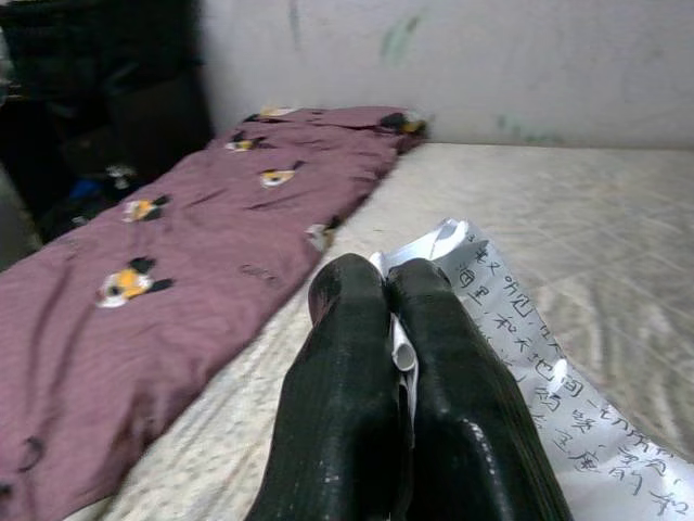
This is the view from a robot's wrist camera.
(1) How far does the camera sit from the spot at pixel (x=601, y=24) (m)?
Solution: 0.957 m
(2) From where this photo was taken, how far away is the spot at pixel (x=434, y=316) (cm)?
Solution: 7.2 cm
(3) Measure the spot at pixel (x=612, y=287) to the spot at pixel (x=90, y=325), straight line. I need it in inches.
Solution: 31.0 in
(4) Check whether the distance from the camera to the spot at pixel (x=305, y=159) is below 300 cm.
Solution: Yes
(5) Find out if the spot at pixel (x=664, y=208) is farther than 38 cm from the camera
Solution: Yes
